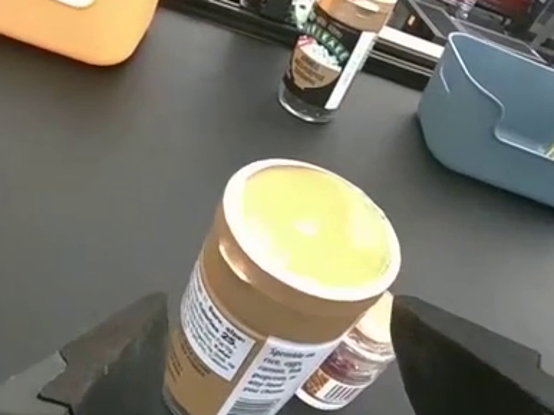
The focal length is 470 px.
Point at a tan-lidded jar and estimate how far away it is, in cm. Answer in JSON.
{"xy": [277, 318], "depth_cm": 13.2}
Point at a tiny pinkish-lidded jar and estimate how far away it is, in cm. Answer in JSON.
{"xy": [346, 361], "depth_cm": 19.6}
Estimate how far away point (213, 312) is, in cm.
14.7
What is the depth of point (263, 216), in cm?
13.5
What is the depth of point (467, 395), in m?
0.075
